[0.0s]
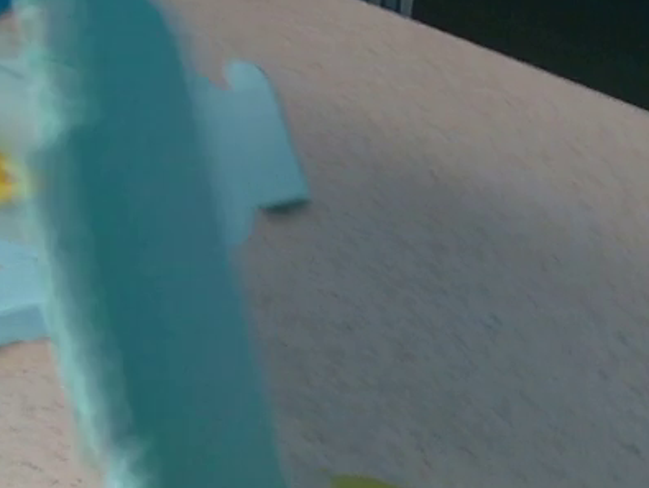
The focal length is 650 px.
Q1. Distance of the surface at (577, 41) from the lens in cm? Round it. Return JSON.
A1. {"estimate_cm": 56}

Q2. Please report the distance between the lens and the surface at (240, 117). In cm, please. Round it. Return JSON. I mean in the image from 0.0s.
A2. {"estimate_cm": 56}

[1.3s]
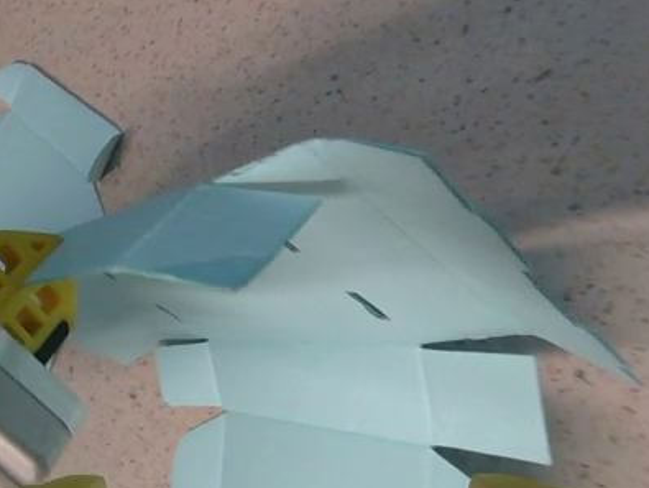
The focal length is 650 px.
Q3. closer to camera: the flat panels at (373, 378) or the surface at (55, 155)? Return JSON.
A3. {"estimate": "flat panels at (373, 378)"}

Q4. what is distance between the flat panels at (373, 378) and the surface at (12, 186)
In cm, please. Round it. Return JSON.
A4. {"estimate_cm": 36}

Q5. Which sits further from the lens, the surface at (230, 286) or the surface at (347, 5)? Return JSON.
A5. {"estimate": "surface at (347, 5)"}

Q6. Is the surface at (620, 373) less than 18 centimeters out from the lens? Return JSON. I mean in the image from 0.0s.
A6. {"estimate": false}

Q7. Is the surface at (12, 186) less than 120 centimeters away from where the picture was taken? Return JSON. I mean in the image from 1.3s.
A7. {"estimate": true}

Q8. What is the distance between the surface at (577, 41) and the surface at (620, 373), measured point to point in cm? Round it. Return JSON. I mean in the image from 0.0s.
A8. {"estimate_cm": 29}

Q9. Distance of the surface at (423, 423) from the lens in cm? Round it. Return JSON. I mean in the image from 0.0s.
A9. {"estimate_cm": 39}

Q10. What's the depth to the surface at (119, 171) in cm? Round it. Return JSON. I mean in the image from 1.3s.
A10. {"estimate_cm": 43}

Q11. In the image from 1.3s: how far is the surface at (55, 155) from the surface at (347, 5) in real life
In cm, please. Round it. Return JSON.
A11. {"estimate_cm": 25}

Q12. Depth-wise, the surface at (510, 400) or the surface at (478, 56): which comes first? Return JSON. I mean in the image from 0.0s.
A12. {"estimate": "surface at (510, 400)"}

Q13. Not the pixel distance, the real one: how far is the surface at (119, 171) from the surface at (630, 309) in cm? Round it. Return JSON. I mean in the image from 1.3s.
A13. {"estimate_cm": 32}

